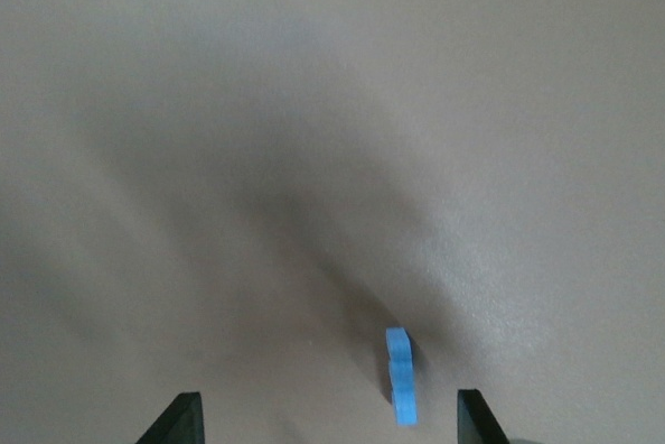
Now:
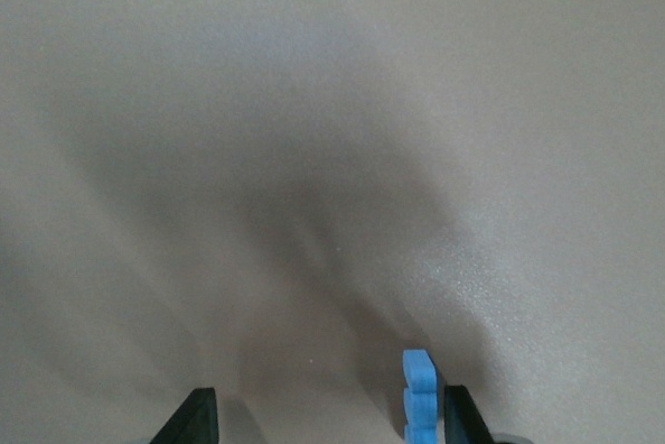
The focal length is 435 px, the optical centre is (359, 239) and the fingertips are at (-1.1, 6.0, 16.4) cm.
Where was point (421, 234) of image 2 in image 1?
[396, 231]
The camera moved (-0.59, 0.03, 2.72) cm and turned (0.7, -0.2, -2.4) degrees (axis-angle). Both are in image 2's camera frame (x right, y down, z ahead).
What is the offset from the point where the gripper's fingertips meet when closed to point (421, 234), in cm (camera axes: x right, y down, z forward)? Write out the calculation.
Match in image 1: (396, 231)
Lens distortion: small
With the camera's turn undone = (396, 231) rotated by (-0.7, 0.2, 2.4) degrees = (398, 238)
Disparity in x = 398 - 421 = -23 px
Pixels from centre = 398 - 359 = 39 px
Depth = (focal length * move right - pixels from centre * move ahead) / disparity = (435 * (-0.59) - 39 * 2.72) / (-23) = (-256.65 - 106.08) / (-23) = -362.73 / (-23) = 15.8 cm
Right of the camera = (x - centre x) * depth / focal length = (421 - 359) * 15.8 / 435 = 2.3 cm
Down from the camera = (y - centre y) * depth / focal length = (234 - 239) * 15.8 / 435 = -0.2 cm
Offset = (right, down, depth) - fingertips = (2.3, -0.2, 15.8) - (-1.1, 6.0, 16.4) = (3.4, -6.2, -0.6) cm
Between the fingers? no
